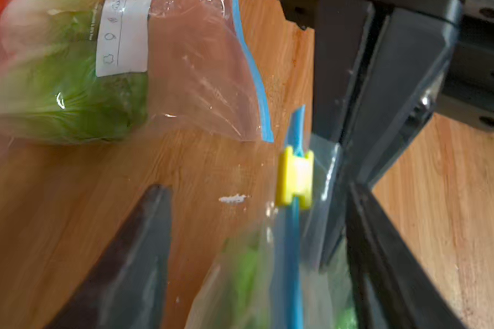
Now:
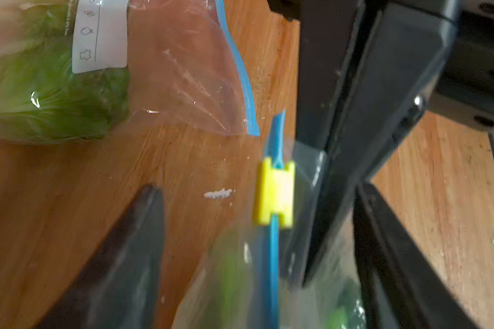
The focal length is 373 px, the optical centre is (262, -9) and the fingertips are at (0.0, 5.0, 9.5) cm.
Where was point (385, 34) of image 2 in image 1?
[393, 36]
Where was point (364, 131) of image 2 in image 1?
[375, 125]
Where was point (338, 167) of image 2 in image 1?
[351, 158]
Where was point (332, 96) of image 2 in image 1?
[345, 93]
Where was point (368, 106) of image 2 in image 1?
[377, 102]
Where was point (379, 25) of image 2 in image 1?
[387, 29]
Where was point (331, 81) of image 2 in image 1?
[344, 79]
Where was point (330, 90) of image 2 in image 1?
[343, 88]
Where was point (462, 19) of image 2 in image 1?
[464, 23]
